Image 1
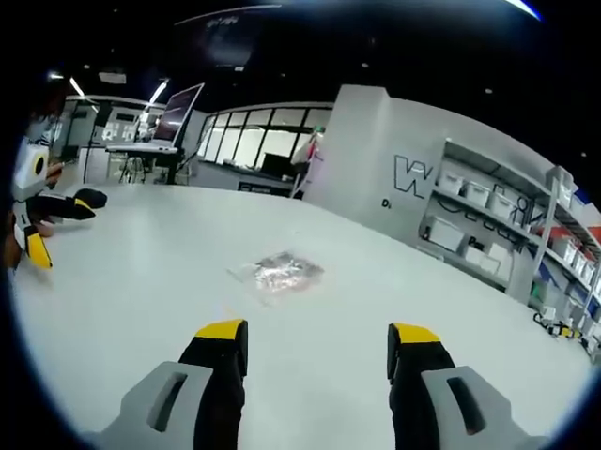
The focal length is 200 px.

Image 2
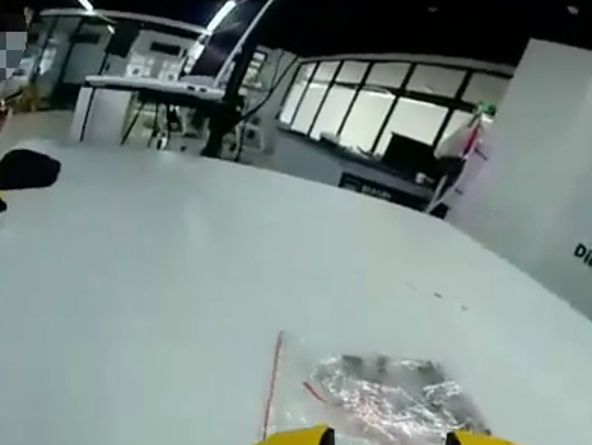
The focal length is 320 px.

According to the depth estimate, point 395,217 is 67.8 centimeters from the camera.
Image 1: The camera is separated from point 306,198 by 283.7 centimeters.
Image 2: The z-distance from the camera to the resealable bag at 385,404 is 15.0 centimeters.
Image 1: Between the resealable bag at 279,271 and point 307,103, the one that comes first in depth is the resealable bag at 279,271.
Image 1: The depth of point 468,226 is 199.4 centimeters.
